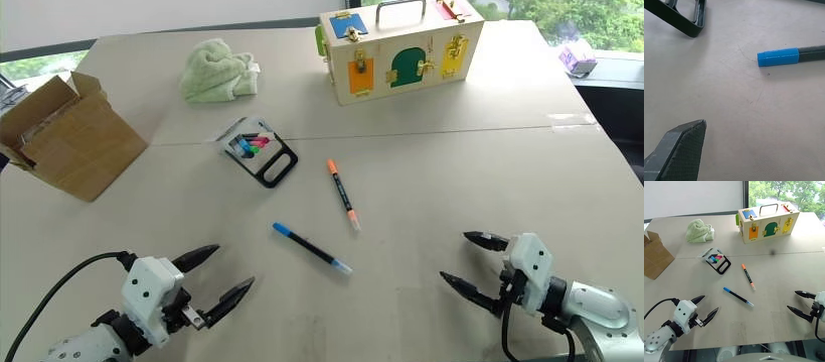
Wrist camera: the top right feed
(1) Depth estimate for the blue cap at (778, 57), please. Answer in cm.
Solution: 15.5 centimeters
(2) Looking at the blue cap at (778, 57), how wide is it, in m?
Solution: 0.012 meters
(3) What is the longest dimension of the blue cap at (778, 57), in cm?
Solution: 3.2 centimeters
